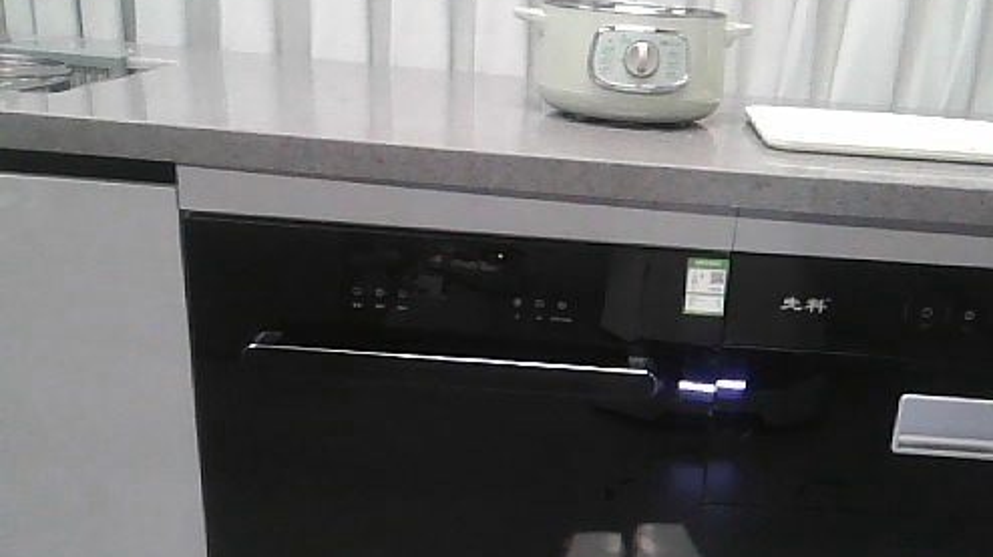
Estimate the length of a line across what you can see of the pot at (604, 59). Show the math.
Real size ~ 23.0 cm
Edges: (536, 55), (722, 68)
Size in the image = sqrt((722 - 536)**2 + (68 - 55)**2) = 186 px
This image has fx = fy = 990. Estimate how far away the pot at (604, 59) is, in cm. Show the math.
Distance from the camera = focal length * real size / size in the image = 990 * 23.0 / 186 = 122.4 cm
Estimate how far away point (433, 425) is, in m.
1.12
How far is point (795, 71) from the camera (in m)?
1.59
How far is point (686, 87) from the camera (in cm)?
119.3
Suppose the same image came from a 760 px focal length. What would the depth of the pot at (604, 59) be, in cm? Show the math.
Distance from the camera = focal length * real size / size in the image = 760 * 23.0 / 186 = 94.0 cm
